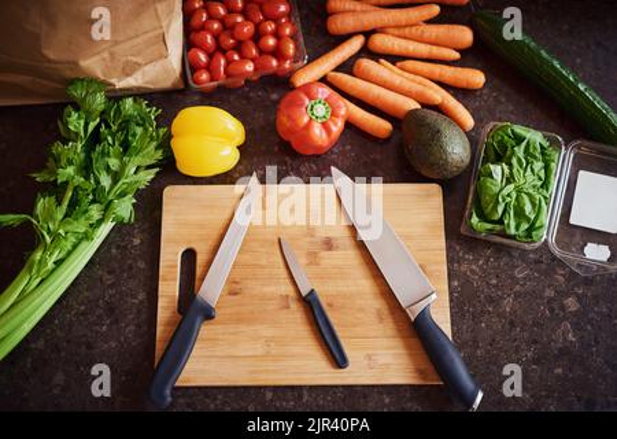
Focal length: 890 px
(1) Distance of the yellow bell pepper at pixel (206, 140) from camera < 600 mm? True or false?
Solution: False.
(2) Length of the straight line joining the carrot at pixel (373, 95) and the avocado at pixel (435, 144) in millimetres?
Solution: 129
(3) I'm wondering how far the red bell pepper at pixel (311, 118) is from the yellow bell pepper at pixel (206, 140). Use millimetres.
Solution: 132
(4) Can you tell how far the carrot at pixel (373, 95) is from the camera in millimetres?
Solution: 1141
